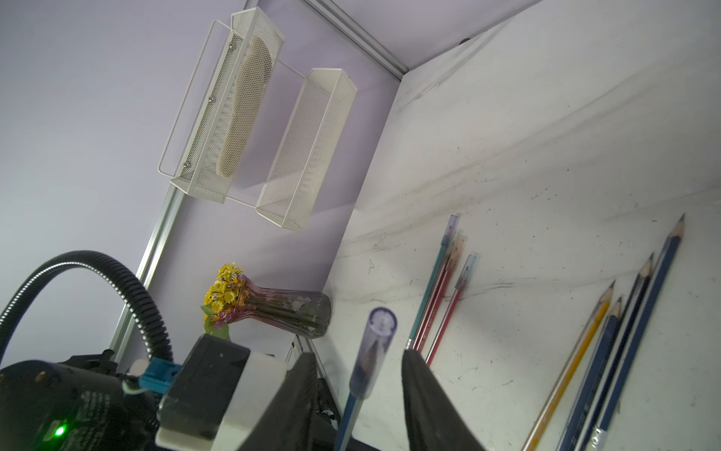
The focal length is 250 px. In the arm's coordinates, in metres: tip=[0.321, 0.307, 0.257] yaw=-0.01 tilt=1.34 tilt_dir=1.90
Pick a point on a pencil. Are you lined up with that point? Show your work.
Pencil: pixel (599, 311)
Spot straight below the gripper: (601, 410)
Offset right in the image ≈ 0.032 m
Offset up in the image ≈ 0.064 m
Image right, in the arm's axes = (cos(yaw), sin(yaw)) = (cos(-0.01), sin(-0.01)) = (1.000, -0.010)
Image up, in the arm's axes = (-sin(yaw), cos(yaw)) = (0.010, 1.000)
Move = offset right * image right + offset up * image up = 0.032 * (1.000, -0.010) + 0.064 * (0.010, 1.000) = (0.033, 0.064) m
Target = tip + move = (0.321, 0.307) + (0.033, 0.064) = (0.354, 0.371) m
Length of the move = sqrt(0.033^2 + 0.064^2) = 0.072 m
Lined up (within 0.02 m)? 0.072 >= 0.02, so no
